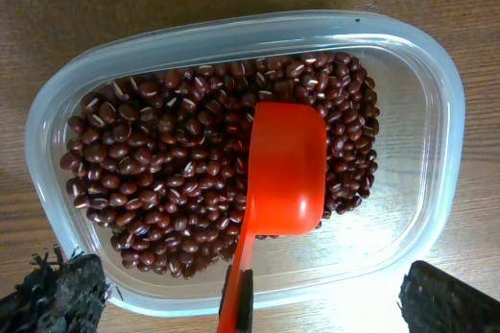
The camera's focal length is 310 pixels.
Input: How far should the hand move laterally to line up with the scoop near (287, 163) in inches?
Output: right 0.4 inches
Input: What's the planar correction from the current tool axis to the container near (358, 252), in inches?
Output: right 2.9 inches, down 3.5 inches
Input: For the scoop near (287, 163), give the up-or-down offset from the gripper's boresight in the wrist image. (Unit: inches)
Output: up 0.8 inches
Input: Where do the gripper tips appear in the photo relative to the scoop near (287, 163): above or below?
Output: below
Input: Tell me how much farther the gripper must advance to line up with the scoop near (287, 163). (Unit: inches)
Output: 1.4 inches
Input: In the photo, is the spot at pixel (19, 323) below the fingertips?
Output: yes
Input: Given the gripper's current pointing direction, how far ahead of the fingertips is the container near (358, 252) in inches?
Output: 4.3 inches
